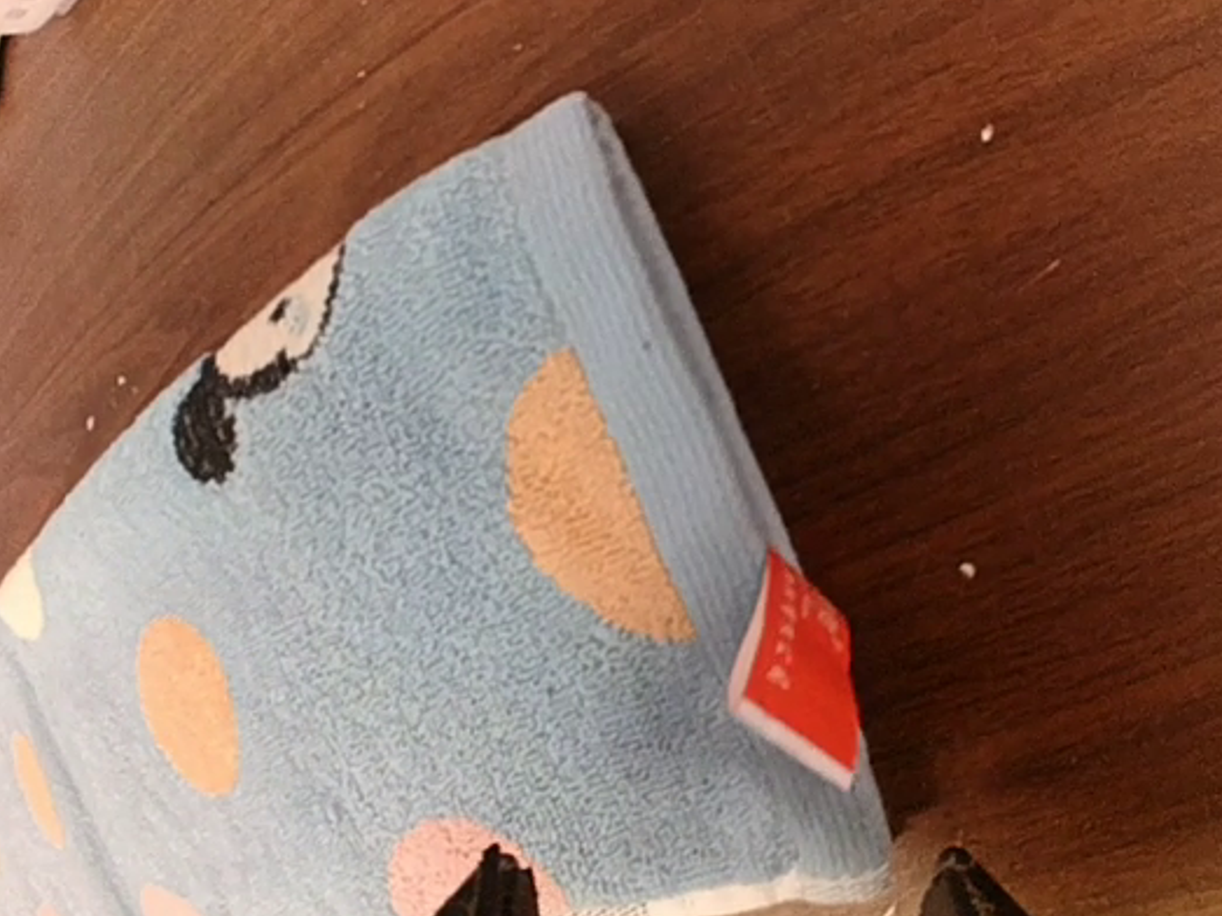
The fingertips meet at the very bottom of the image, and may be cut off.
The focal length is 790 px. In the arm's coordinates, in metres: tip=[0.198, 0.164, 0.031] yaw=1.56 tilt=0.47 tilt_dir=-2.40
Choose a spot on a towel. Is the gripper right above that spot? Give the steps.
Towel: at (398, 597)
Spot straight below the gripper: (757, 841)
Gap right in the image ≈ -0.060 m
Gap up in the image ≈ 0.033 m
Image right, in the arm's axes = (cos(yaw), sin(yaw)) = (cos(1.56), sin(1.56)) = (0.011, 1.000)
Image up, in the arm's axes = (-sin(yaw), cos(yaw)) = (-1.000, 0.011)
Move = gap right · image right + gap up · image up = -0.060 · (0.011, 1.000) + 0.033 · (-1.000, 0.011) = (-0.034, -0.060) m
Target = tip + move = (0.198, 0.164) + (-0.034, -0.060) = (0.164, 0.104) m
Length of the move = √((-0.034)² + (-0.060)²) = 0.069 m
Lined up (within 0.02 m)? 0.069 ≥ 0.02, so no
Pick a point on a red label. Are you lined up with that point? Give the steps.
Red label: at (790, 695)
Spot straight below the gripper: (757, 841)
Gap right in the image ≈ 0.011 m
Gap up in the image ≈ 0.032 m
Image right, in the arm's axes = (cos(yaw), sin(yaw)) = (cos(1.56), sin(1.56)) = (0.011, 1.000)
Image up, in the arm's axes = (-sin(yaw), cos(yaw)) = (-1.000, 0.011)
Move = gap right · image right + gap up · image up = 0.011 · (0.011, 1.000) + 0.032 · (-1.000, 0.011) = (-0.032, 0.011) m
Target = tip + move = (0.198, 0.164) + (-0.032, 0.011) = (0.166, 0.175) m
Length of the move = √((-0.032)² + 0.011²) = 0.034 m
Lined up (within 0.02 m)? 0.034 ≥ 0.02, so no
